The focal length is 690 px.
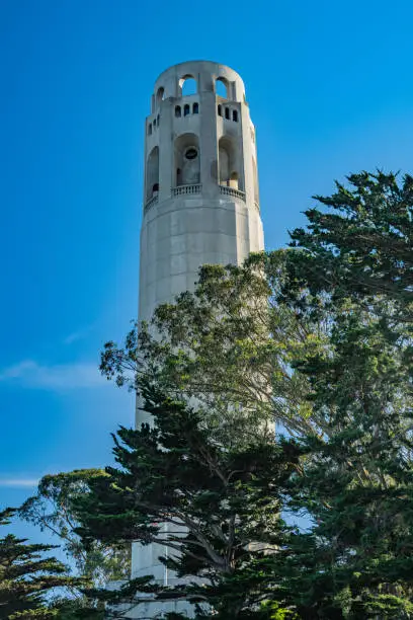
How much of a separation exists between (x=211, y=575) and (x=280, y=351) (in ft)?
22.5

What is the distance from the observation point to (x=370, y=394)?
16000mm

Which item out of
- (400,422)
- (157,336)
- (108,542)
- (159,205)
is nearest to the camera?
(400,422)

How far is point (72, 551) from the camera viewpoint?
37.4m

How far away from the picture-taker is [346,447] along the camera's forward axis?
1551 centimetres

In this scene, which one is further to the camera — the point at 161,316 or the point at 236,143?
the point at 236,143

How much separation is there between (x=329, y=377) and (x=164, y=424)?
5585mm

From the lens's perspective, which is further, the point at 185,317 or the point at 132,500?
the point at 185,317

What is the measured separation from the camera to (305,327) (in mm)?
22422

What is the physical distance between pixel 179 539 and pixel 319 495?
5.38 metres

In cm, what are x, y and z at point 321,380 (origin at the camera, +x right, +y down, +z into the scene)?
(273, 167, 1636)

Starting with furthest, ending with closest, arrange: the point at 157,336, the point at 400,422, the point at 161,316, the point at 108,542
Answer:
the point at 157,336
the point at 161,316
the point at 108,542
the point at 400,422

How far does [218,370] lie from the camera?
71.7ft

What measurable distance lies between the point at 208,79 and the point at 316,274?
95.6 feet

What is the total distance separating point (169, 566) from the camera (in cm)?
2022

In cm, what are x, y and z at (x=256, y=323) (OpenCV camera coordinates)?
(168, 46, 2305)

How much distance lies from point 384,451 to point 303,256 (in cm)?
525

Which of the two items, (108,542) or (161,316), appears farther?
(161,316)

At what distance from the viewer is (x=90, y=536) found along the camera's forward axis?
19.6 m

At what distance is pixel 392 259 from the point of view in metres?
16.6

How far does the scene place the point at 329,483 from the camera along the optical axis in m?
15.4

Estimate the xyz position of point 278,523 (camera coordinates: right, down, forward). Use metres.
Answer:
(2.04, 6.01, 19.41)

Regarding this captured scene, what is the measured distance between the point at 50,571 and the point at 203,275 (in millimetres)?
14529
